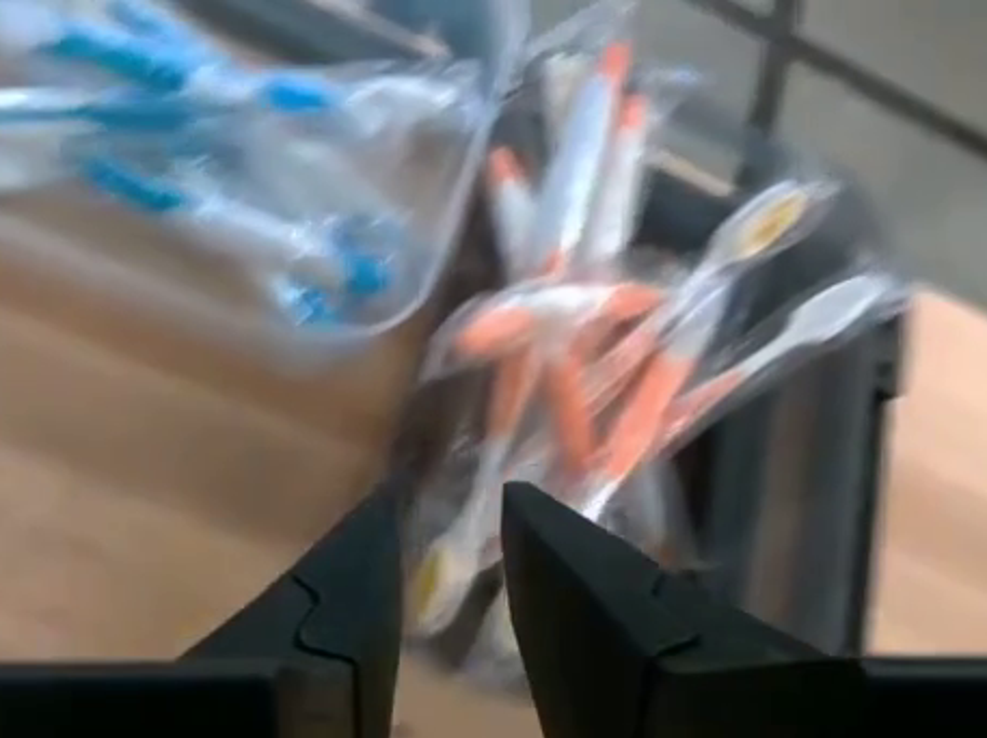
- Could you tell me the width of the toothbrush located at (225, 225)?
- 16 millimetres
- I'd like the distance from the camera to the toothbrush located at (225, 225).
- 201 millimetres
